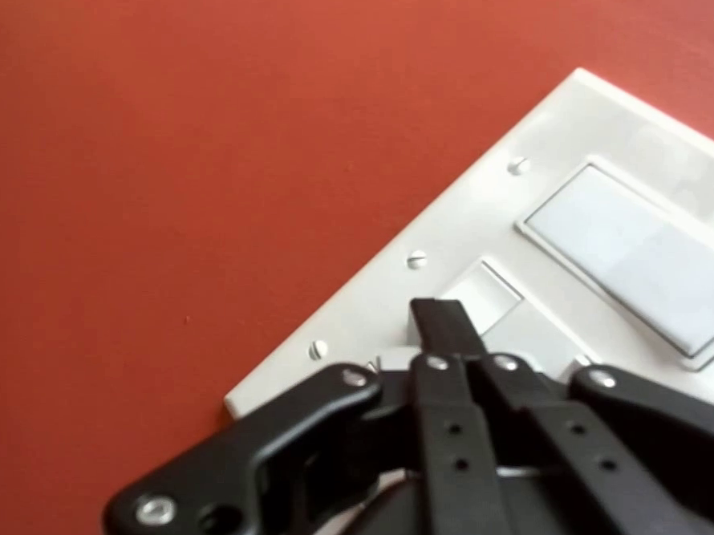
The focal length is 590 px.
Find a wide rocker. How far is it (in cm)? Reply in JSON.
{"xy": [648, 256], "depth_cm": 16.3}
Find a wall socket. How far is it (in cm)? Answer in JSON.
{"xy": [541, 271], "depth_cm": 17.5}
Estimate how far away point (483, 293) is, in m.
0.180
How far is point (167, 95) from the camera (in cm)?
29.1
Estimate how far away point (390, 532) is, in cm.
8.3
